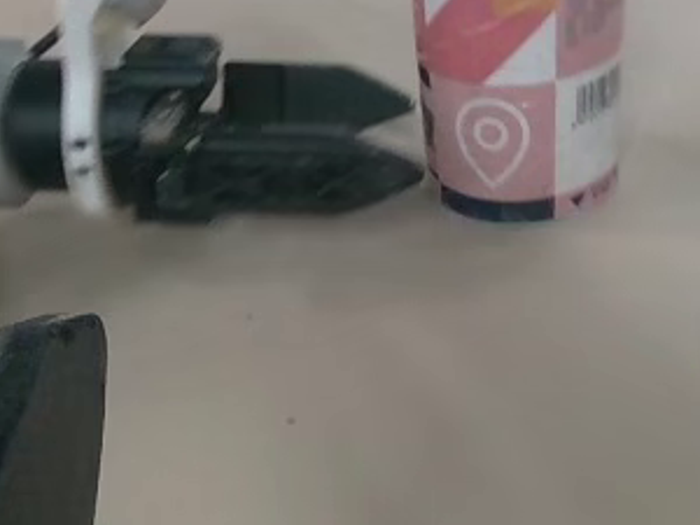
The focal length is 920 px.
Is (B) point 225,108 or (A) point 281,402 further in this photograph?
(B) point 225,108

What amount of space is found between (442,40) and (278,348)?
10.9cm

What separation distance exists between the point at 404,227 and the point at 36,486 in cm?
24.4

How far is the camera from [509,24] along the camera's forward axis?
273 mm

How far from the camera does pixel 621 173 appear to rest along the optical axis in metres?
0.320

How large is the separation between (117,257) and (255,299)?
0.205 ft

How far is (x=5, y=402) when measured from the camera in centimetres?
7.0

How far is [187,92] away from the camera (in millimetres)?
307

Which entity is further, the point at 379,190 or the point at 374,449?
the point at 379,190

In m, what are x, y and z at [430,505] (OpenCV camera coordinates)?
(0.018, 0.056, 0.213)

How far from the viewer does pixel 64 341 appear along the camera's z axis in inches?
3.31

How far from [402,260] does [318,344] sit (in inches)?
1.81

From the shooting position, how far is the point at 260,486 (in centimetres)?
22.4

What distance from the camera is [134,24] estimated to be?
30.3cm

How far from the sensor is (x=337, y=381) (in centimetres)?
25.2

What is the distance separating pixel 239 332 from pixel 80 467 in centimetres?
18.9

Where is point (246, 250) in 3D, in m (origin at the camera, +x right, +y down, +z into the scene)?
(-0.036, -0.004, 0.312)

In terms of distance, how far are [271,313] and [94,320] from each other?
0.188m

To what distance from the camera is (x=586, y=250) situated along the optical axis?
28.6cm

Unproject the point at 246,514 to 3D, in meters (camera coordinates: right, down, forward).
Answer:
(-0.025, 0.060, 0.218)
